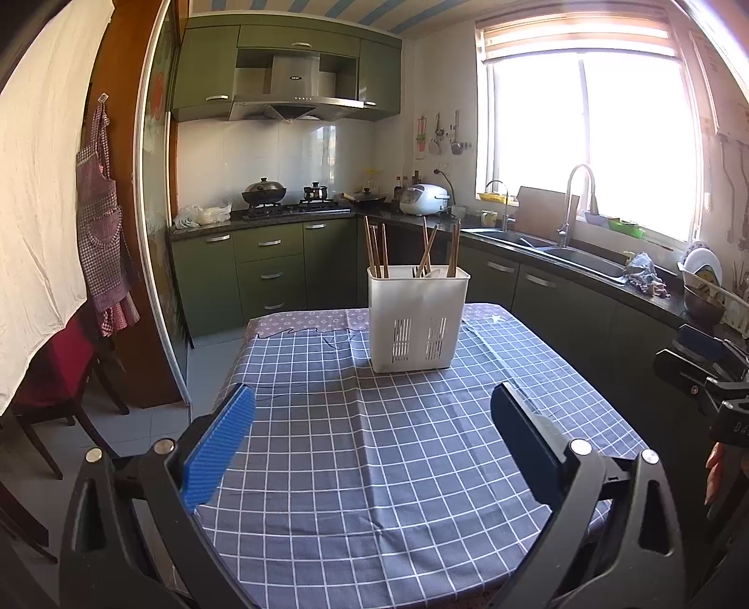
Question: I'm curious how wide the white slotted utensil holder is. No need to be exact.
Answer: 0.14 m

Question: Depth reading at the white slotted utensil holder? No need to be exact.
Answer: 0.41 m

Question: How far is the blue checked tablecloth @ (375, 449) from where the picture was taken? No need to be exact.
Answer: 0.31 m

